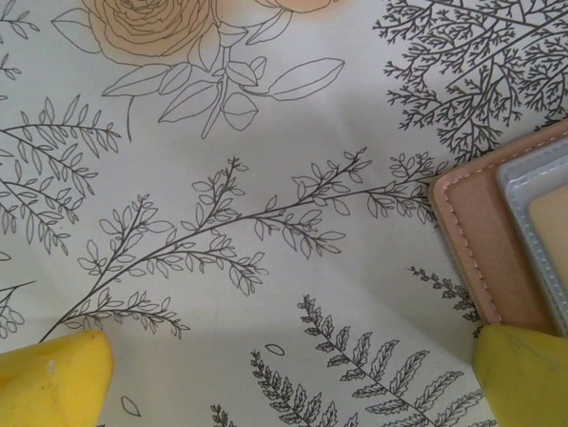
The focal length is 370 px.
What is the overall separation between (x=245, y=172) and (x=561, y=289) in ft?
0.272

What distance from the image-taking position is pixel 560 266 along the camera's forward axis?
0.088m

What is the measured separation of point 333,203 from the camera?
0.095 m

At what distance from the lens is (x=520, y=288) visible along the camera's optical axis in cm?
8.9

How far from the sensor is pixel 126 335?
0.100m

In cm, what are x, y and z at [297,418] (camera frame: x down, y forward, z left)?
(5.4, 9.7, -0.3)

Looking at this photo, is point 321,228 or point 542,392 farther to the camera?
point 321,228

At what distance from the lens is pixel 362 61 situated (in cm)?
9.4

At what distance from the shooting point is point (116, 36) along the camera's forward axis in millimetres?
99

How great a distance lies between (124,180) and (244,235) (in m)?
0.036

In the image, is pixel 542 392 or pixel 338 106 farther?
pixel 338 106

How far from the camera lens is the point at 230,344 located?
9.8 centimetres

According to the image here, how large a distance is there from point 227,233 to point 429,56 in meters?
0.069

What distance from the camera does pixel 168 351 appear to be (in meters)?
0.099

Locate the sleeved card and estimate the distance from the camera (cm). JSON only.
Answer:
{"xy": [565, 233], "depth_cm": 8.9}

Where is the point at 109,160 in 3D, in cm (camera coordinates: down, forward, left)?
(-1.4, 10.0, 4.7)

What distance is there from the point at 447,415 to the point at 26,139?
13.4 cm
